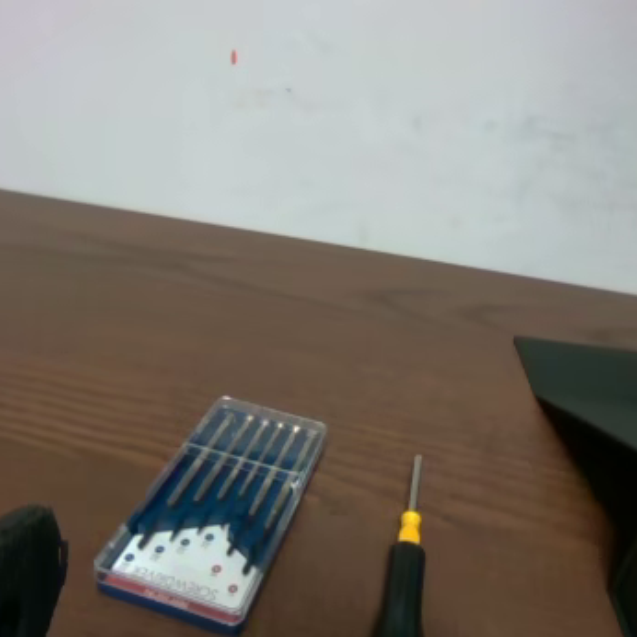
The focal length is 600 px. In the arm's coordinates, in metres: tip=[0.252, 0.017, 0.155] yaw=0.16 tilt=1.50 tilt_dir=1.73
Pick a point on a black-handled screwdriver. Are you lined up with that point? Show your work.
Black-handled screwdriver: at (407, 580)
Going straight down, the gripper lands: below the image
Error right in the image ≈ 0.044 m
Error up in the image ≈ 0.113 m
Image right, in the arm's axes = (cos(yaw), sin(yaw)) = (cos(0.16), sin(0.16)) = (0.987, 0.159)
Image up, in the arm's axes = (-sin(yaw), cos(yaw)) = (-0.159, 0.987)
Move = error right × image right + error up × image up = 0.044 × (0.987, 0.159) + 0.113 × (-0.159, 0.987) = (0.025, 0.119) m
New position = tip + move = (0.252, 0.017) + (0.025, 0.119) = (0.277, 0.136) m
Distance to move = √(0.025² + 0.119²) = 0.122 m
Lined up (within 0.02 m)? 0.122 ≥ 0.02, so no
